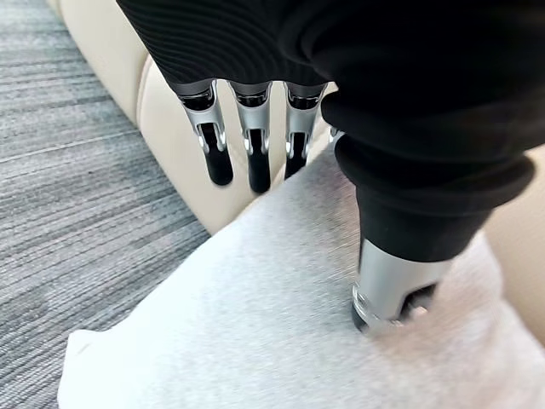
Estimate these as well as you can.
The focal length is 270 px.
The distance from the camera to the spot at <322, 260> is 11.5 centimeters.
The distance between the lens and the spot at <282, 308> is 11.4 centimeters.
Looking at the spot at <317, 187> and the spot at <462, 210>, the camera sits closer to the spot at <462, 210>.
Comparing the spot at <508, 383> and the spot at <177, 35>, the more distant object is the spot at <508, 383>.
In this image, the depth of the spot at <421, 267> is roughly 6.0 centimeters.
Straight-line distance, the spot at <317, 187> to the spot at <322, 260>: 3.3 centimeters.
